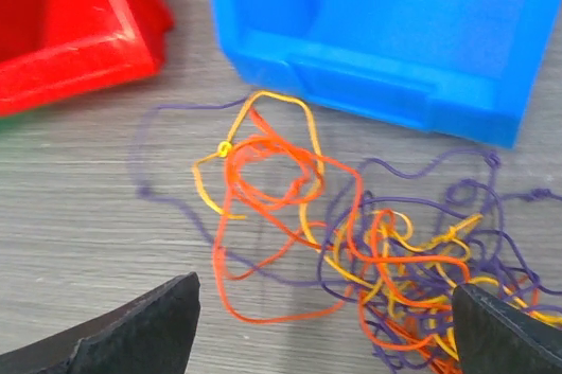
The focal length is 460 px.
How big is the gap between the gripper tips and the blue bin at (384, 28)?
19.5 cm

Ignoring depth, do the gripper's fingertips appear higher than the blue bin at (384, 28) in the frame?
no

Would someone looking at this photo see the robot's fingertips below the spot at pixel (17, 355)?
no

